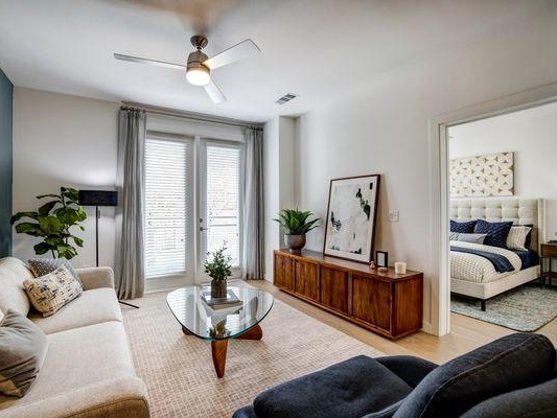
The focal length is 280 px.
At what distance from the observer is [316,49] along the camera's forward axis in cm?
274

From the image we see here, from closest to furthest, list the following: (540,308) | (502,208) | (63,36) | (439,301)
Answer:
(63,36), (439,301), (540,308), (502,208)

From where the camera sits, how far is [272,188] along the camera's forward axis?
494 cm

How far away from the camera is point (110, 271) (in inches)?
121

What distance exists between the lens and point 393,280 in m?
2.78

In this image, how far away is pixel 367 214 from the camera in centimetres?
358

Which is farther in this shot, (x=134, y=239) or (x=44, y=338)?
(x=134, y=239)

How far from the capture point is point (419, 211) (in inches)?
121

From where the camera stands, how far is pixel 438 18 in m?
2.28

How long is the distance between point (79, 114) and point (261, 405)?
4.29 metres

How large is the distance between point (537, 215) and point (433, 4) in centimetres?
441

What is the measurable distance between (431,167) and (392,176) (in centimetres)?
47

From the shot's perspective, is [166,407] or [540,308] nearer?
[166,407]

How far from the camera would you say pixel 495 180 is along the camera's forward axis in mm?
5359

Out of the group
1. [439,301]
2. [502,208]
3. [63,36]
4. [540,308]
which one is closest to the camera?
[63,36]

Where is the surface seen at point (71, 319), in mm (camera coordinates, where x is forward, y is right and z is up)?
(2143, -1596, -850)

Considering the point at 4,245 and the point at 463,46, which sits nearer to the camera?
the point at 463,46

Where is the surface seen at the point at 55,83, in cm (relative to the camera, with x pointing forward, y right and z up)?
(337, -271, 153)

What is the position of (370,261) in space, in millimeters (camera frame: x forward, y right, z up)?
(3412, 1086, -626)

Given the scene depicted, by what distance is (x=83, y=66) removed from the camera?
2973 millimetres

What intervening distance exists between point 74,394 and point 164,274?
135 inches

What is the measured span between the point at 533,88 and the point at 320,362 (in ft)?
9.10

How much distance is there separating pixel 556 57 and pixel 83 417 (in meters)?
3.55
